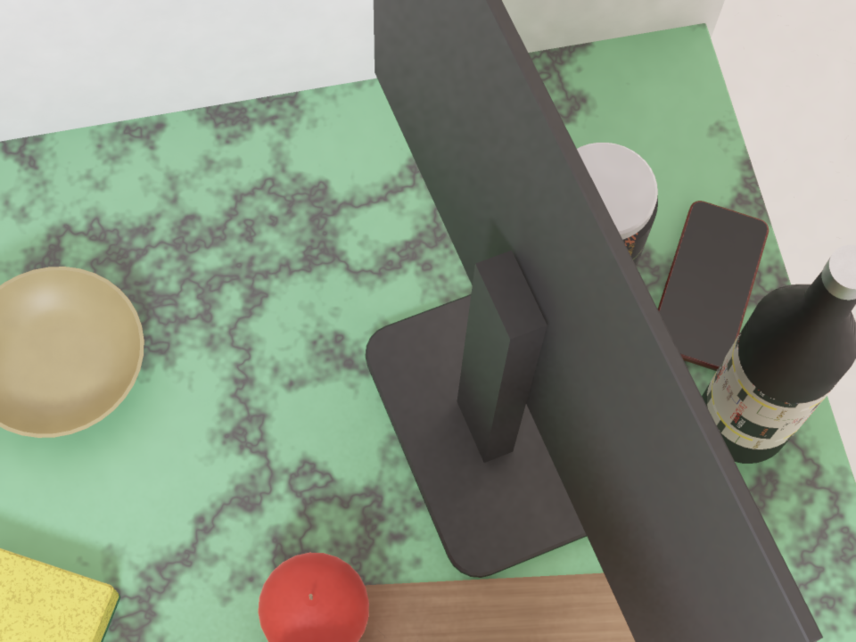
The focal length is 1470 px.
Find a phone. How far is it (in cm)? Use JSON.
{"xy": [711, 281], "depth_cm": 121.8}
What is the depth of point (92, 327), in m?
1.193
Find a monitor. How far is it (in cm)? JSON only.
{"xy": [555, 358], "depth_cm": 92.2}
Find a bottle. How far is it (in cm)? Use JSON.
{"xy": [786, 361], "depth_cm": 98.6}
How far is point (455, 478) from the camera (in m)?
1.148
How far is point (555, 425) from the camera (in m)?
0.991
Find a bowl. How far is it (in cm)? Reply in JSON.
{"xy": [64, 350], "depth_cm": 118.5}
